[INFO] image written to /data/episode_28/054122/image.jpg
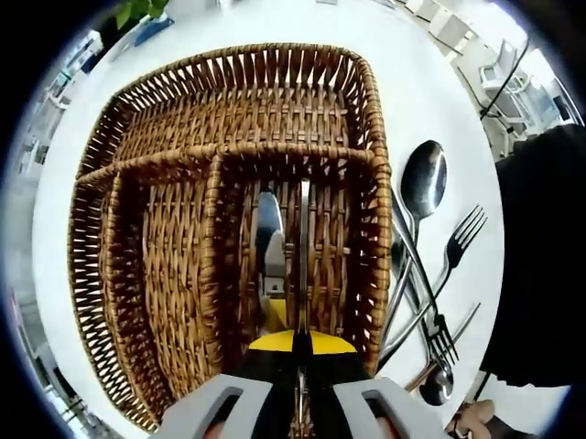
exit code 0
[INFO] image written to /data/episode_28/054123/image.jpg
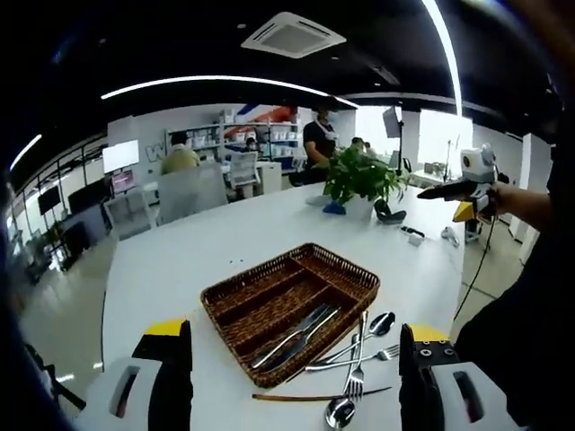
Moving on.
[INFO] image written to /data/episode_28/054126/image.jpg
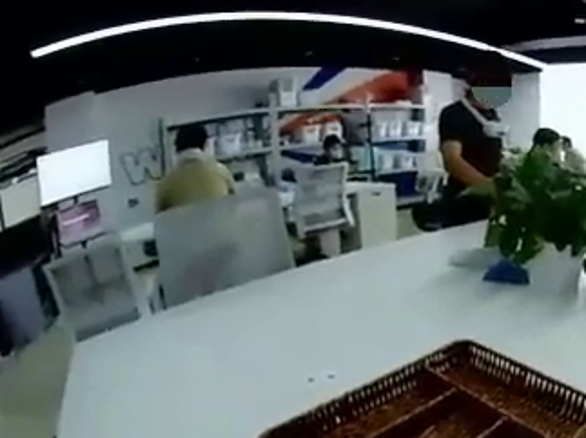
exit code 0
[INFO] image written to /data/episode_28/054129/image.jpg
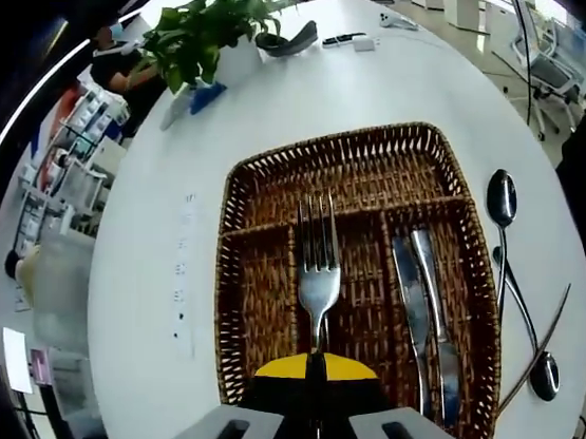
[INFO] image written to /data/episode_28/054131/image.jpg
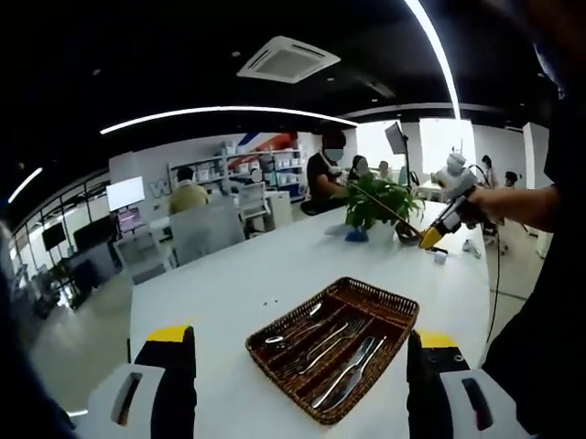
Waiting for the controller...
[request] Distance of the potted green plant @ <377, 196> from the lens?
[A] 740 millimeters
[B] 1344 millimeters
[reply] [A]
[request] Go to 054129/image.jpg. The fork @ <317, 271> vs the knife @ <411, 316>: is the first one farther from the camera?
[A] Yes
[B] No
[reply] [B]
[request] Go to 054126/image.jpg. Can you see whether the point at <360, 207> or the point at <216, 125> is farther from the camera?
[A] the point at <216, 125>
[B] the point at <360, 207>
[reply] [A]
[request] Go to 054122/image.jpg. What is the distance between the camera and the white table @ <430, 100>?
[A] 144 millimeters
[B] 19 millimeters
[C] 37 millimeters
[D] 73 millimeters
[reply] [A]
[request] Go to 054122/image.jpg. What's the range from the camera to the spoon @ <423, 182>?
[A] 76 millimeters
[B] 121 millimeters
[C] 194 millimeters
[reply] [B]
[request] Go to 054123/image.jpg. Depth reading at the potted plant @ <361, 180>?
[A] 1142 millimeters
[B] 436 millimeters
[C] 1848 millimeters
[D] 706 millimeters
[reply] [D]
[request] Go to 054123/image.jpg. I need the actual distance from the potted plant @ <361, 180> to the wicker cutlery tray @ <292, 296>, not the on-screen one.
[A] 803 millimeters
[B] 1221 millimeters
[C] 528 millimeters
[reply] [C]
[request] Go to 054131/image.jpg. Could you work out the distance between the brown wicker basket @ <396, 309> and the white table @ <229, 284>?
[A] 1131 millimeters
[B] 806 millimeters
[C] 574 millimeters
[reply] [C]
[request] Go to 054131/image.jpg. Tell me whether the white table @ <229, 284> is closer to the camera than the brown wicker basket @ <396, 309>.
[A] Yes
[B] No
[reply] [B]
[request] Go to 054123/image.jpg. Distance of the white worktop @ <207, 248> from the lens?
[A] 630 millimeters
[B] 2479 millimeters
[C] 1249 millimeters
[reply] [A]
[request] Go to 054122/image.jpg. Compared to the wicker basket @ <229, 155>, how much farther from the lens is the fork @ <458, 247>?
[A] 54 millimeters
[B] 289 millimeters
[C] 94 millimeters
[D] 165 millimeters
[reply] [A]
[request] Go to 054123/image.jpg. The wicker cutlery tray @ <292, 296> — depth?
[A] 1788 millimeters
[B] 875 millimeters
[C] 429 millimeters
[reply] [C]
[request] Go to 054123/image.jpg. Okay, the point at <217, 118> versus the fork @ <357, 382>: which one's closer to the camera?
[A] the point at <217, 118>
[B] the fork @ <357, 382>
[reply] [B]
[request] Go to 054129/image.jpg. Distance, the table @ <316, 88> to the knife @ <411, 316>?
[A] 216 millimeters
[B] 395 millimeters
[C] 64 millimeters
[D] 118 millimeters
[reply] [B]
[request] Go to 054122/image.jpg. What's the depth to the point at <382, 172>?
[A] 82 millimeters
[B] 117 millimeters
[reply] [A]
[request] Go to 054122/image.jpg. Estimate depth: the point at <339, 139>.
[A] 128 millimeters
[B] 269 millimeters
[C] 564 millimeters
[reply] [A]
